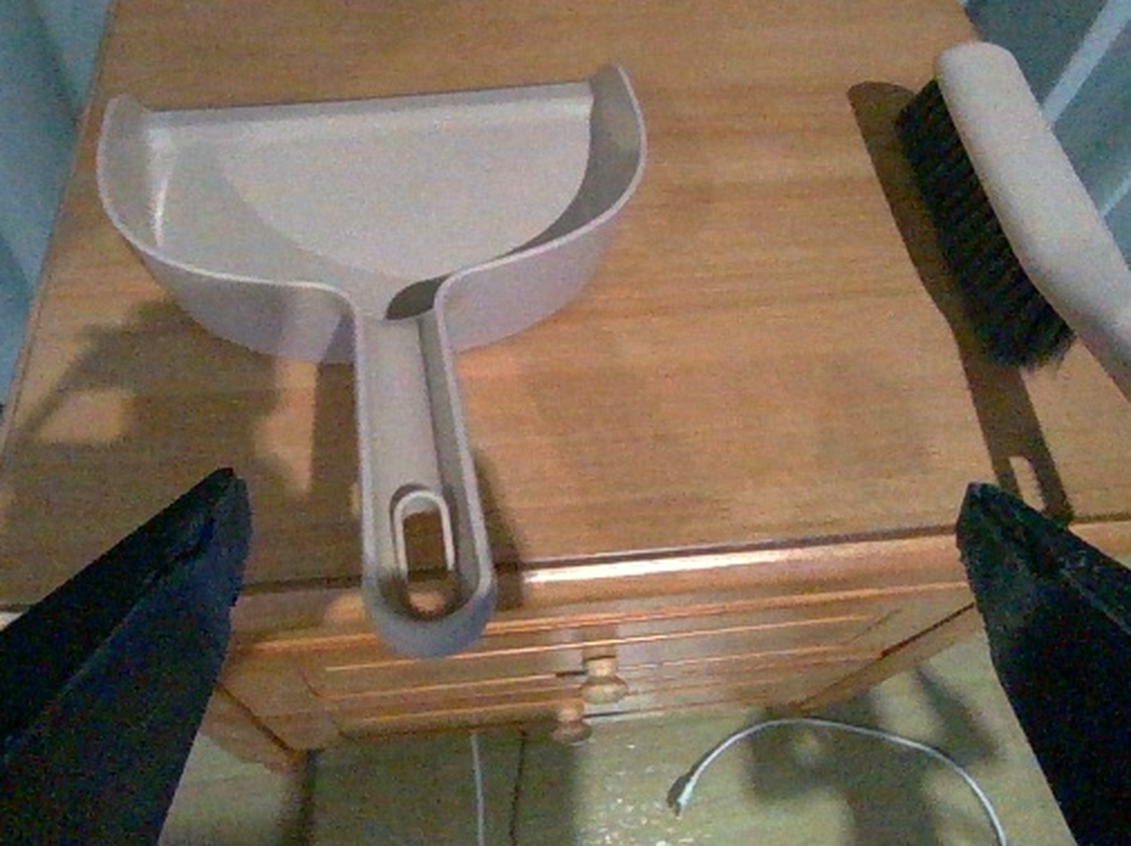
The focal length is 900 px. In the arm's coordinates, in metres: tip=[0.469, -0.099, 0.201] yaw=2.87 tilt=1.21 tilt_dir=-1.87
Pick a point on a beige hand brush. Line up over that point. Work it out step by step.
Beige hand brush: pixel (1029, 209)
Going straight down, the gripper lands at: (494, 836)
Offset right in the image ≈ 0.200 m
Offset up in the image ≈ 0.208 m
Image right, in the arm's axes = (cos(yaw), sin(yaw)) = (cos(2.87), sin(2.87)) = (-0.963, 0.268)
Image up, in the arm's axes = (-sin(yaw), cos(yaw)) = (-0.268, -0.963)
Move = offset right * image right + offset up * image up = 0.200 * (-0.963, 0.268) + 0.208 * (-0.268, -0.963) = (-0.248, -0.147) m
Goal = tip + move = (0.469, -0.099) + (-0.248, -0.147) = (0.221, -0.246) m
Length of the move = sqrt((-0.248)^2 + (-0.147)^2) = 0.288 m
Already lined up (within 0.02 m)? 0.288 >= 0.02, so no
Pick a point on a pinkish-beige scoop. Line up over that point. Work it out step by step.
Pinkish-beige scoop: pixel (379, 231)
Going straight down, the gripper lands at: (494, 836)
Offset right in the image ≈ -0.056 m
Offset up in the image ≈ 0.228 m
Image right, in the arm's axes = (cos(yaw), sin(yaw)) = (cos(2.87), sin(2.87)) = (-0.963, 0.268)
Image up, in the arm's axes = (-sin(yaw), cos(yaw)) = (-0.268, -0.963)
Move = offset right * image right + offset up * image up = -0.056 * (-0.963, 0.268) + 0.228 * (-0.268, -0.963) = (-0.007, -0.235) m
Goal = tip + move = (0.469, -0.099) + (-0.007, -0.235) = (0.462, -0.334) m
Length of the move = sqrt((-0.007)^2 + (-0.235)^2) = 0.235 m
Already lined up (within 0.02 m)? 0.235 >= 0.02, so no
